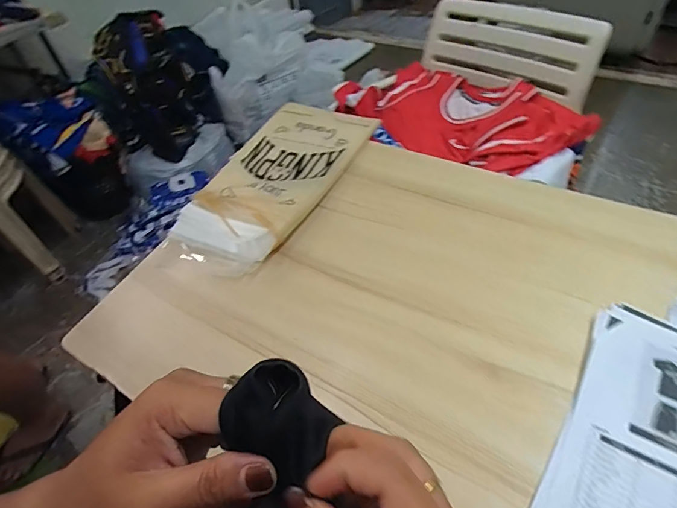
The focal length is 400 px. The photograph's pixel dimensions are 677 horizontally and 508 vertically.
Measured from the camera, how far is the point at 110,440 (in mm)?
184

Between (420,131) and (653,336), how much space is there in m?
0.662

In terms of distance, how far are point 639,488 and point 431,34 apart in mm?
1050

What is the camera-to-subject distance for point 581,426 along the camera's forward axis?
420 mm

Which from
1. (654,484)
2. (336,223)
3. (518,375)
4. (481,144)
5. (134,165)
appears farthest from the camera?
(134,165)

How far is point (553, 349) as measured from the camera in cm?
48.2

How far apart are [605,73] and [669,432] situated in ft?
7.530

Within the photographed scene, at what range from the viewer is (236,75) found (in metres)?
1.858

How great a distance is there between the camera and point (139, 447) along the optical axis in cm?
18.0

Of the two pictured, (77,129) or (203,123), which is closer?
(77,129)

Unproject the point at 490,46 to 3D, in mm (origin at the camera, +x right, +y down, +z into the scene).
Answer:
(382, -522, 1004)

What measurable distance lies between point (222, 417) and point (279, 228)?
445 millimetres

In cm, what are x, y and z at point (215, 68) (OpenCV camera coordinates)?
(-56.8, -85.3, 183.5)

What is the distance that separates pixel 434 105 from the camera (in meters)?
1.011

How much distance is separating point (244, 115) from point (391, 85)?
106.7cm

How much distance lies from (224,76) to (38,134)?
2.579 feet

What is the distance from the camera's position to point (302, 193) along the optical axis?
69.2cm

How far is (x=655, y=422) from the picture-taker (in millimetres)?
411

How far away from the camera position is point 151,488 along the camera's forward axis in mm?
170

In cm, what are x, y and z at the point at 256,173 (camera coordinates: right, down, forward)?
(-15.4, -15.0, 74.4)

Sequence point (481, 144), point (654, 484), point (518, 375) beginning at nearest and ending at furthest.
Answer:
point (654, 484) → point (518, 375) → point (481, 144)

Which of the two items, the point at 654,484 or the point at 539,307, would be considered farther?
the point at 539,307

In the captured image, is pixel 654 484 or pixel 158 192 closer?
pixel 654 484
